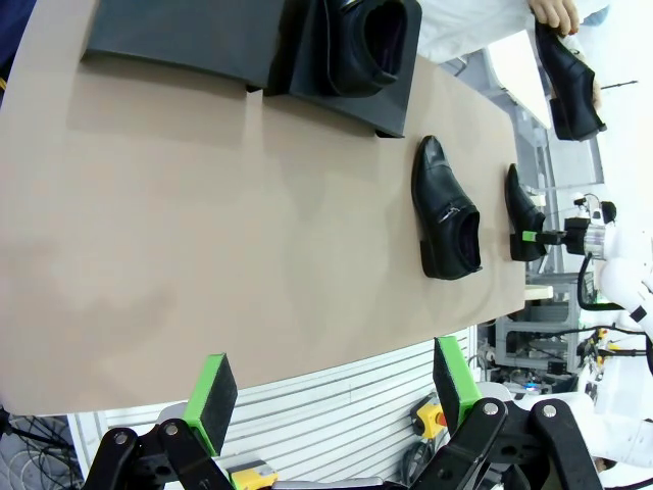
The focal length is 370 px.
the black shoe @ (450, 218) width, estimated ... 10.4 centimetres
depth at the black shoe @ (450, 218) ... 61.3 centimetres
